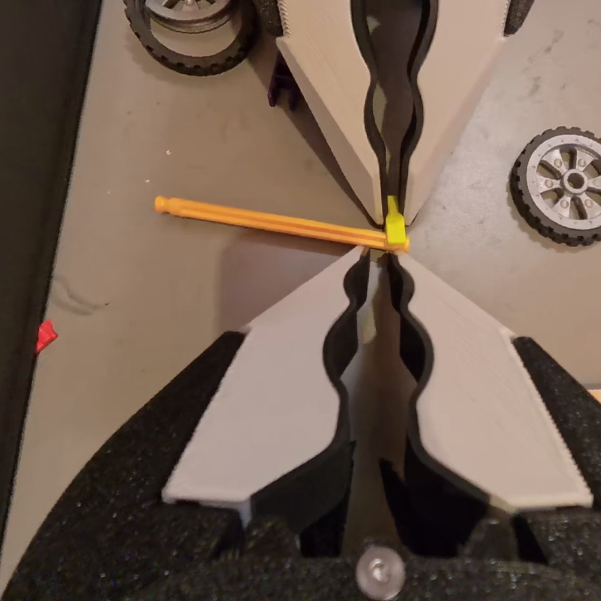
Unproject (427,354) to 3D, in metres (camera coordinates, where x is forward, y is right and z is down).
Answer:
(0.088, 0.028, 0.011)

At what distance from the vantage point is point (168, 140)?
6.67 inches

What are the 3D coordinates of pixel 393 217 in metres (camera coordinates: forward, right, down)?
(0.146, 0.034, -0.029)

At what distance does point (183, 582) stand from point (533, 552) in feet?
0.146

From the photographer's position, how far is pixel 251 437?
75 mm

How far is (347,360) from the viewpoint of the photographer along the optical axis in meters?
0.106

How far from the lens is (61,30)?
0.549 feet

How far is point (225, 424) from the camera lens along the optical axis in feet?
0.256

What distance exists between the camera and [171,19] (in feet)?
0.564

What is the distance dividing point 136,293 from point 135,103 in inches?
2.83

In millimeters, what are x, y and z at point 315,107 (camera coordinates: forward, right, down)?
(127, 6, -56)

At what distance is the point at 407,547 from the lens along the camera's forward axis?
0.133m

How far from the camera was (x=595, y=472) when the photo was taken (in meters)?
0.059

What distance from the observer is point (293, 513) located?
7.0 cm
